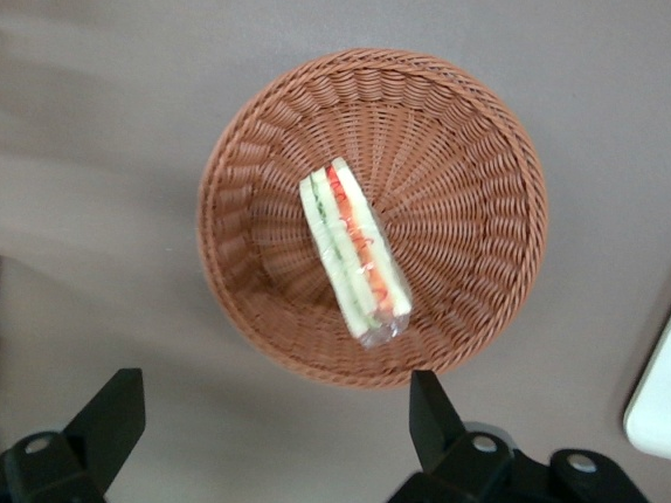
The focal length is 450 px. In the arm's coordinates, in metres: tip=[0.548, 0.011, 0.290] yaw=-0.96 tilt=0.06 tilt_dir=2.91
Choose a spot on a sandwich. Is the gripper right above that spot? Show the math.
Sandwich: pixel (354, 254)
Spot straight below the gripper: (311, 229)
Error right in the image ≈ 0.036 m
Error up in the image ≈ -0.003 m
Image right, in the arm's axes = (cos(yaw), sin(yaw)) = (cos(-0.96), sin(-0.96)) = (0.574, -0.819)
Image up, in the arm's axes = (-sin(yaw), cos(yaw)) = (0.819, 0.574)
Move = error right · image right + error up · image up = 0.036 · (0.574, -0.819) + (-0.003) · (0.819, 0.574) = (0.018, -0.031) m
Goal = tip + move = (0.548, 0.011) + (0.018, -0.031) = (0.566, -0.020) m
Length of the move = √(0.018² + (-0.031)²) = 0.036 m
Lined up (within 0.02 m)? 0.036 ≥ 0.02, so no
